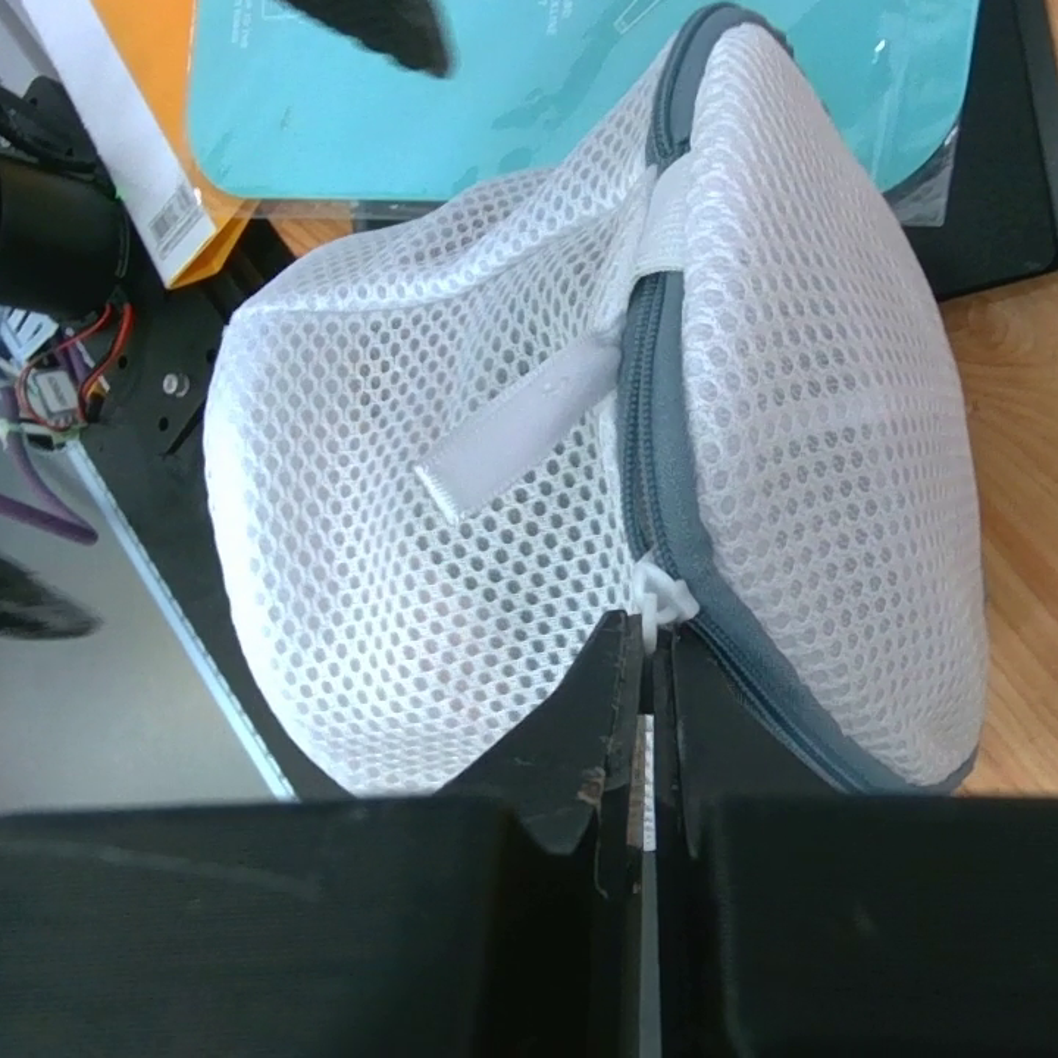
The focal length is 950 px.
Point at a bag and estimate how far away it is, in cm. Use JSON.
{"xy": [588, 401], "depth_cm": 15.1}
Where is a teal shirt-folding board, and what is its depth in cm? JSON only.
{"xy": [321, 122], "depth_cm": 35.4}
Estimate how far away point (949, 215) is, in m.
0.27
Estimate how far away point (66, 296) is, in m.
0.40
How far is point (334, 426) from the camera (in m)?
0.19
